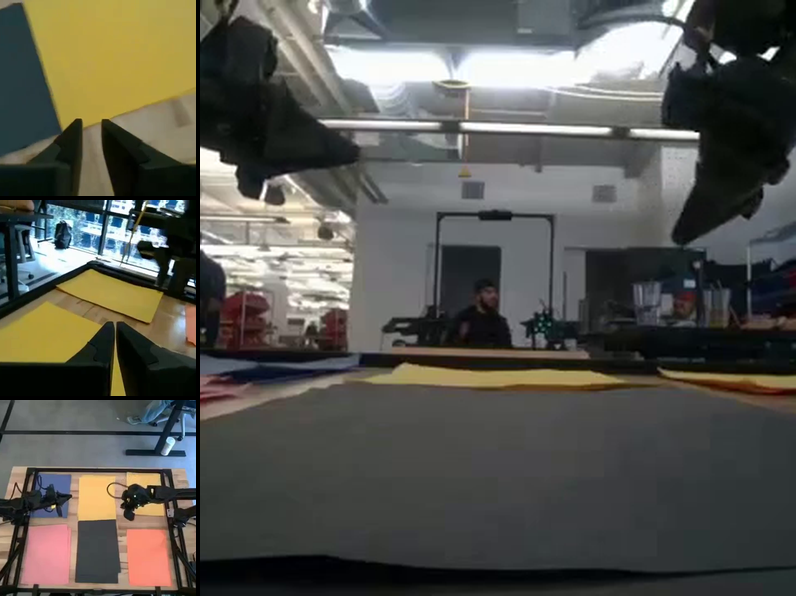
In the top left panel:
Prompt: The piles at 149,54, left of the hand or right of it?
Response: For the piles at 149,54, it's right.

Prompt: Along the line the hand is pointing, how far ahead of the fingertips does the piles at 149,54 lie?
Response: The piles at 149,54 is 0.157 m ahead.

